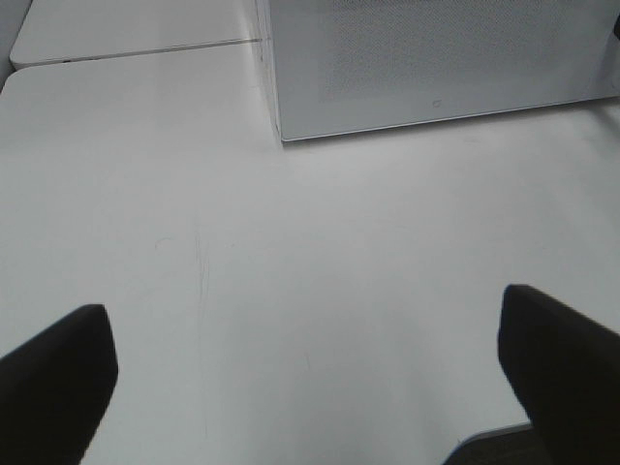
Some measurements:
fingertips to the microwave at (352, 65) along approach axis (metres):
0.379
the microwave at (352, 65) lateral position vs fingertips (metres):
right 0.048
